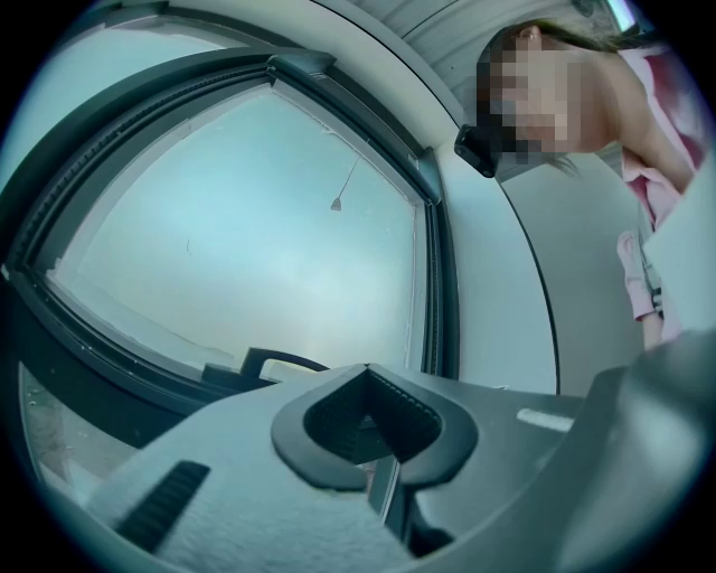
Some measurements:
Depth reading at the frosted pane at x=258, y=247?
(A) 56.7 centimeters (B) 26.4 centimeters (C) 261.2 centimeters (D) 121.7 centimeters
B
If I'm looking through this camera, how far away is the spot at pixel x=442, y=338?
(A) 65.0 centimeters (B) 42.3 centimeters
B
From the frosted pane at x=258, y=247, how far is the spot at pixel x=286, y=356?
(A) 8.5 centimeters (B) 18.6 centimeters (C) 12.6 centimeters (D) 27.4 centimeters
B
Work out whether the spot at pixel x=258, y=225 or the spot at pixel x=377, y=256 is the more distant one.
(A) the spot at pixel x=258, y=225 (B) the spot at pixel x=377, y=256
B
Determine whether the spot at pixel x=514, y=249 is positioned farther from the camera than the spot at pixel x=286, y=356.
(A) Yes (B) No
A
